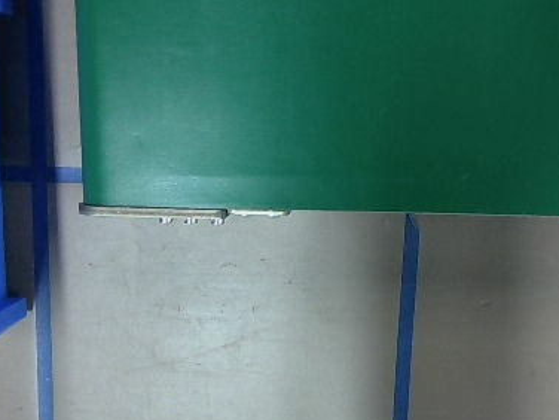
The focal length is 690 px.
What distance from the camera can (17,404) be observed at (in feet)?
1.57

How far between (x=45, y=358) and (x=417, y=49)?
1.027 feet

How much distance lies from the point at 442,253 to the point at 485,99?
4.71 inches

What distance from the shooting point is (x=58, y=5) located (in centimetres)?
44.0

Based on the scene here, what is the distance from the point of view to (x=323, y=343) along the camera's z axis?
455 mm

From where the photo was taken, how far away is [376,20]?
0.36 meters

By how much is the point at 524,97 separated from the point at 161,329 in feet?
0.89

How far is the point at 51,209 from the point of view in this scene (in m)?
0.46

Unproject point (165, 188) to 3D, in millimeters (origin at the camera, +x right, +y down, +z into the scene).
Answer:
(-61, -11, 379)

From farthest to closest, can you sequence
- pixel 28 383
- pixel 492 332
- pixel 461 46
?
pixel 28 383
pixel 492 332
pixel 461 46

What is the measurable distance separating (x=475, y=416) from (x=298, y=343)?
0.13 metres

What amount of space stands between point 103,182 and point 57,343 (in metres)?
0.15

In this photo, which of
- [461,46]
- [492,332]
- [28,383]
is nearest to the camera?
[461,46]

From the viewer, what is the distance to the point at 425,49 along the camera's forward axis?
1.173ft

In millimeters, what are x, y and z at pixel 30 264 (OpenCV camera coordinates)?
(-161, 36, 465)

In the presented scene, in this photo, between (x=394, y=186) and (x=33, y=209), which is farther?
(x=33, y=209)

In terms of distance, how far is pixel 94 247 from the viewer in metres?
0.46

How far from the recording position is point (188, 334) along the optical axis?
46.3 cm

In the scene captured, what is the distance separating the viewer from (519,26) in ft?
1.15

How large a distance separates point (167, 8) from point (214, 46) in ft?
0.10

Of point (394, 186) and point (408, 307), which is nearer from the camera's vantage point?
point (394, 186)

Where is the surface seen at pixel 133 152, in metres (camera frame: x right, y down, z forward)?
(-0.077, -0.030, 0.378)
